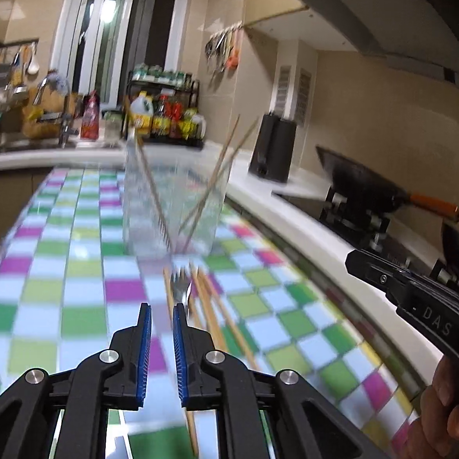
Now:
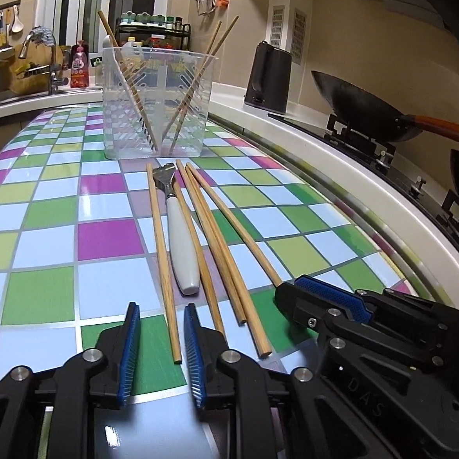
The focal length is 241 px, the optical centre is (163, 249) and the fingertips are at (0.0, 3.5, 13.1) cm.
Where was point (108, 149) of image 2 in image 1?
[126, 243]
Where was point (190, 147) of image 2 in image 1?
[202, 242]
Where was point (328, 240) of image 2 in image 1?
[315, 345]
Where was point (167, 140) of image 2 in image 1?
[181, 239]
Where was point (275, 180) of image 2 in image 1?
[275, 280]
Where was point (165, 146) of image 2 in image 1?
[179, 242]
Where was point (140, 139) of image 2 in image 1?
[155, 229]
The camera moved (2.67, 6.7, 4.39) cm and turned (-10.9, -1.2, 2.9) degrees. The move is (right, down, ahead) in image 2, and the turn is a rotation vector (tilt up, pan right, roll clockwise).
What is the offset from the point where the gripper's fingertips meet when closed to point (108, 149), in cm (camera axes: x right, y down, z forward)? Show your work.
Same point in image 1: (126, 243)
Lens distortion: too large to triangulate
Depth ≈ 29.6 cm
Right of the camera ≈ -7.3 cm
Down from the camera ≈ -13.4 cm
Offset = (right, down, depth) - fingertips = (-7.3, -13.4, 29.6) - (0.0, 3.5, 13.1) = (-7.3, -16.9, 16.5) cm
Between the fingers? no
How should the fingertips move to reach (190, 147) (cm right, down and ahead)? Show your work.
Same point in image 1: (202, 242)
Lens distortion: too large to triangulate
Depth ≈ 32.4 cm
Right of the camera ≈ 4.0 cm
Down from the camera ≈ -14.7 cm
Offset = (right, down, depth) - fingertips = (4.0, -14.7, 32.4) - (0.0, 3.5, 13.1) = (4.0, -18.2, 19.3) cm
Between the fingers? no
